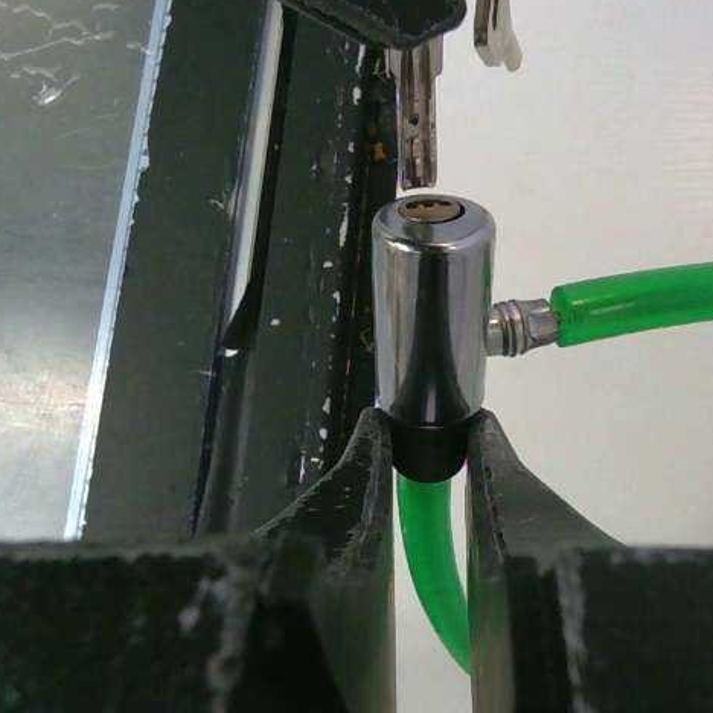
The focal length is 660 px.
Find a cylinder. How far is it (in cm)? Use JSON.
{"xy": [433, 229], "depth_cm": 10.7}
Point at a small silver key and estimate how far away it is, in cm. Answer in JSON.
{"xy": [415, 66], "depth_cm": 10.4}
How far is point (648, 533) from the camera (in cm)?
28.1
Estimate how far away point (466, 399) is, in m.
0.123
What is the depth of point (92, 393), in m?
0.332
